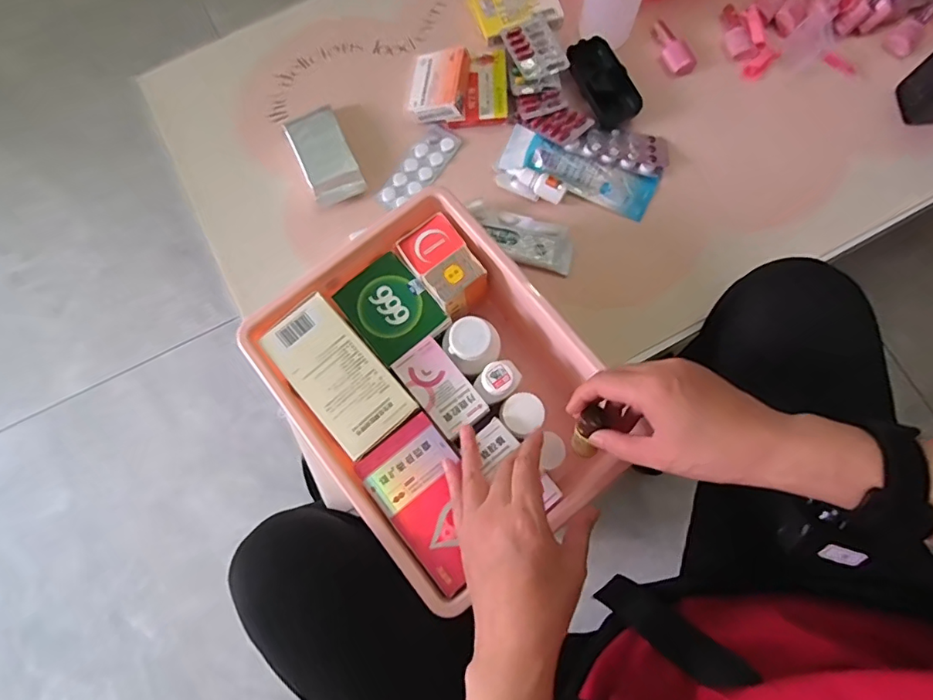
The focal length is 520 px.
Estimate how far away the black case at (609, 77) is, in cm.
61.4
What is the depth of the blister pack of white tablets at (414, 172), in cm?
60.8
